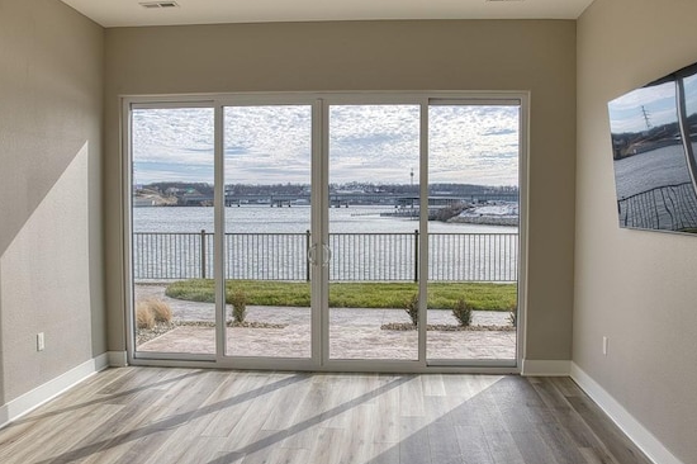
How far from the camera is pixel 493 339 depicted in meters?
4.87

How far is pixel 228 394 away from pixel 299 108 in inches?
90.9

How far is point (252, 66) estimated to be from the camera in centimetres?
475

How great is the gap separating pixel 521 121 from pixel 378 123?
1140 mm

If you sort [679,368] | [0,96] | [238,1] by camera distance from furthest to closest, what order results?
1. [238,1]
2. [0,96]
3. [679,368]

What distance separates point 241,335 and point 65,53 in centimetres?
254

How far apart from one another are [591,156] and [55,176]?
3.80 m

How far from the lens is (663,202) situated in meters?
2.94

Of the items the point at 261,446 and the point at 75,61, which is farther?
the point at 75,61

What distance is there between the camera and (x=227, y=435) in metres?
3.44

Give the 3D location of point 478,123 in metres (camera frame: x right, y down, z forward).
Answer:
(1.04, -0.87, 4.78)

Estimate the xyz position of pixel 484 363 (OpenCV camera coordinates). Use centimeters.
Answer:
(111, 107, 481)

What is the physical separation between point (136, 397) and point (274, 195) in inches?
73.1

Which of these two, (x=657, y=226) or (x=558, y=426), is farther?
(x=558, y=426)

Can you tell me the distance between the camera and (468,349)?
4.87m

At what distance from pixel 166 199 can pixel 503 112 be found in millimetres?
2861

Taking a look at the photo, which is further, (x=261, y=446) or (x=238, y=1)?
(x=238, y=1)

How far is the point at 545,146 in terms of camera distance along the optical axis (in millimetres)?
4654

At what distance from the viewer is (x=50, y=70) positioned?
4.09m

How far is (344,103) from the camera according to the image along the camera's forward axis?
4776mm

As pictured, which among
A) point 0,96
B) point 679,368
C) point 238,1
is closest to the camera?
point 679,368

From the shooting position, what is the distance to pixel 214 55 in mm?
4770

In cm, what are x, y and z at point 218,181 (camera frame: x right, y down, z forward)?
(-107, -41, 486)
